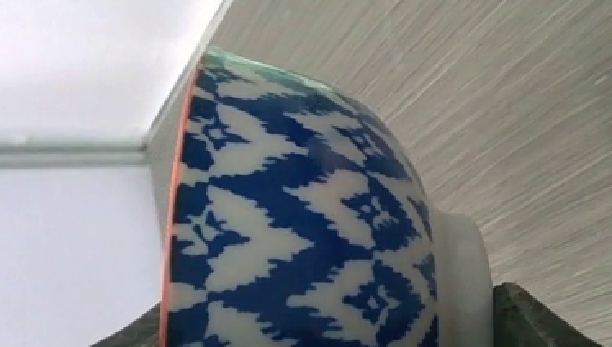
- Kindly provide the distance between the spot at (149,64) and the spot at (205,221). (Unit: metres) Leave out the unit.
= 0.736
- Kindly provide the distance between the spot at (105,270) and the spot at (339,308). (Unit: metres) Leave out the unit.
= 0.883
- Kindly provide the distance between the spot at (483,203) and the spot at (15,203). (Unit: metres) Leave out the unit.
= 0.719
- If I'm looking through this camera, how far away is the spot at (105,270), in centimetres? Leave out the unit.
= 94.1
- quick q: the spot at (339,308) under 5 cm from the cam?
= no
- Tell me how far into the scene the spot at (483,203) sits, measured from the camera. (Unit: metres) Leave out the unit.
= 0.370
